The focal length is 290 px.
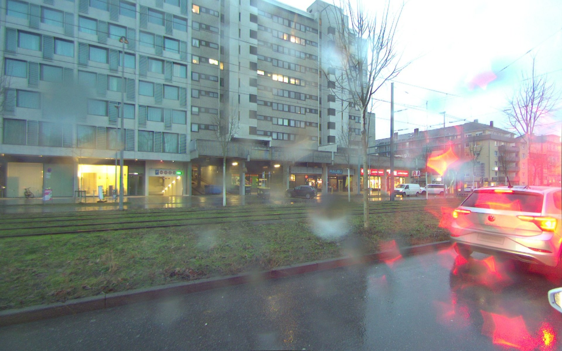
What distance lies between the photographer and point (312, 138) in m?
60.7

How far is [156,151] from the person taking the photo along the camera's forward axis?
112 ft

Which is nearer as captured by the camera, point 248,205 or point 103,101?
point 248,205

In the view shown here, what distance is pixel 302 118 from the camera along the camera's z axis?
195ft

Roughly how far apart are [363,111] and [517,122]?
9.96 m

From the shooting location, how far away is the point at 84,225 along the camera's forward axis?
811 centimetres

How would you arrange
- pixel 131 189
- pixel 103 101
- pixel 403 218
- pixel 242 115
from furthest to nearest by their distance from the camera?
pixel 242 115, pixel 131 189, pixel 103 101, pixel 403 218

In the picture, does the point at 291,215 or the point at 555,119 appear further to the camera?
the point at 555,119

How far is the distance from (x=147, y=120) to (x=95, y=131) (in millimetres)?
5389

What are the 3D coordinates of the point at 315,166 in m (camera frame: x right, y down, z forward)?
(5.30, -1.76, 47.06)

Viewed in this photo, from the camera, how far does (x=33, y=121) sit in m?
28.6

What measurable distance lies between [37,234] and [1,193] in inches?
1210

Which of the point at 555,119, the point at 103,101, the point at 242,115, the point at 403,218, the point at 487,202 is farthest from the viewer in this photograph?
the point at 242,115

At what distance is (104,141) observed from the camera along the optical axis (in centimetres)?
3184

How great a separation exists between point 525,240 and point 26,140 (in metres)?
37.8

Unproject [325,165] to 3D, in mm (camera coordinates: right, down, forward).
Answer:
(6892, -1883, 47568)

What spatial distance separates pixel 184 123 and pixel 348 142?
73.2 feet

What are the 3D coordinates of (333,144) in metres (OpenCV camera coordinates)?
(9.93, -6.15, 56.46)

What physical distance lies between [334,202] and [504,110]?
9793mm

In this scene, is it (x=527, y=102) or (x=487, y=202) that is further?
(x=527, y=102)

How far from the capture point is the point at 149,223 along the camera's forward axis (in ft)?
28.3

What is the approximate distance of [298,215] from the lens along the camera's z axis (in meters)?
10.9

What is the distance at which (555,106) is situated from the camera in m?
12.0
